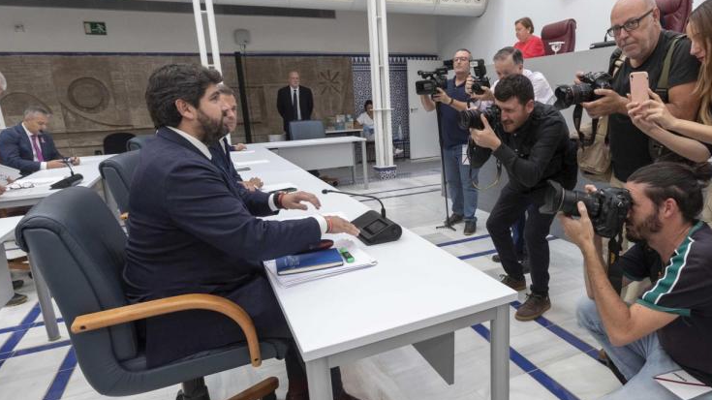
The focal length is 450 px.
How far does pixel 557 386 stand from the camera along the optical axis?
1.81 m

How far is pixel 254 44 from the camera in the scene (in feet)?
25.2

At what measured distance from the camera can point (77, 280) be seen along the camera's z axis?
50.0 inches

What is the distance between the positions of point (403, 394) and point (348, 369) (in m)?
0.32

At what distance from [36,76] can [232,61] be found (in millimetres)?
2604

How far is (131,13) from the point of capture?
282 inches

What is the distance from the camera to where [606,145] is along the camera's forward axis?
2055mm

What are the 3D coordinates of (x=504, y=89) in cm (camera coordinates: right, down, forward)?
(76, -56, 224)

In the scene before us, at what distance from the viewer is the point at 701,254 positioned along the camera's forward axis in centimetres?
105

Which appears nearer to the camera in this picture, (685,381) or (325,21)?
(685,381)

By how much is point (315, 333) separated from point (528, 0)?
6.38 meters

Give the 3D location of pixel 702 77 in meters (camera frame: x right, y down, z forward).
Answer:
(1.19, -0.42, 1.42)

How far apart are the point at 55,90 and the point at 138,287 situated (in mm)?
6827

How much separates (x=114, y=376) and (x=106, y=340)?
0.11 meters

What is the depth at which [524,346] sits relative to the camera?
2139mm

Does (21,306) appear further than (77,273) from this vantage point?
Yes

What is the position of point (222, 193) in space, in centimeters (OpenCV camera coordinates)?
(-37, -2, 135)

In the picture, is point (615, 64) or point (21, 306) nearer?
point (615, 64)

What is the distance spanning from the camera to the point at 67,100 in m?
7.10

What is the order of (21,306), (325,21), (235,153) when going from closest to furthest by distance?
(21,306) → (235,153) → (325,21)

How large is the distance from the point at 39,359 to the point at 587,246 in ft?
8.71

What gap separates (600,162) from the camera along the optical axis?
6.86 ft

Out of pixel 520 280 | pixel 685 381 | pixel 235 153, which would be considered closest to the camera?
pixel 685 381
